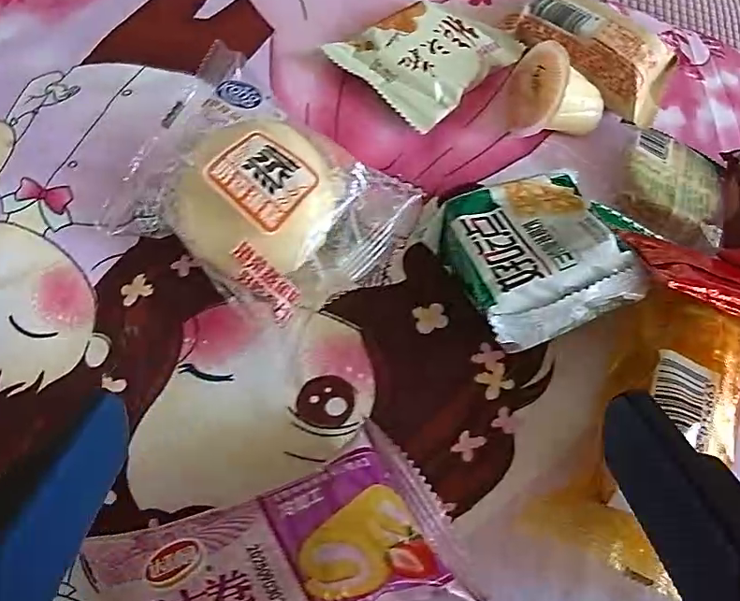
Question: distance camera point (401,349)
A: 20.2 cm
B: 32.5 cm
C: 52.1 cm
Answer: A

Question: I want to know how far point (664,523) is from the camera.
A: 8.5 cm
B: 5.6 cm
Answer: A

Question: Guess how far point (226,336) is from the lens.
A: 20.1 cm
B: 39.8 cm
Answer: A

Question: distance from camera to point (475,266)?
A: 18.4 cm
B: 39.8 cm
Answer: A

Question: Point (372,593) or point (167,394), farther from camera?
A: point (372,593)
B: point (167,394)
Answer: B

